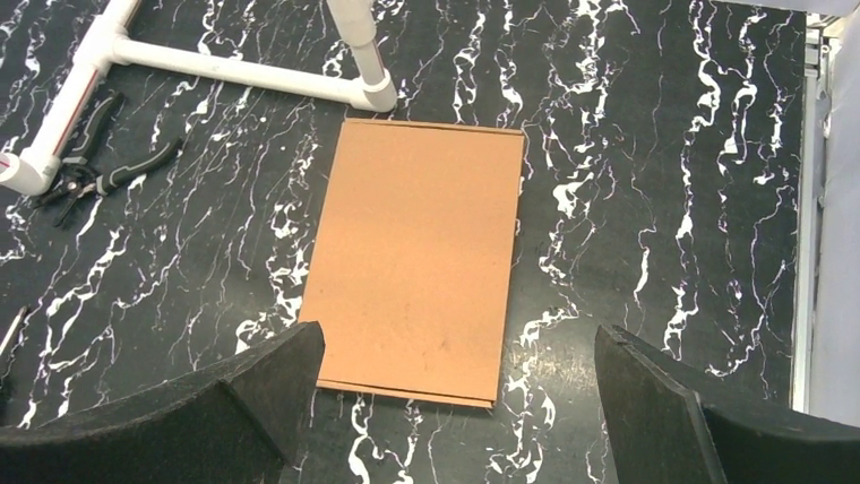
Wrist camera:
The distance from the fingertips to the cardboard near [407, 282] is 12 inches.
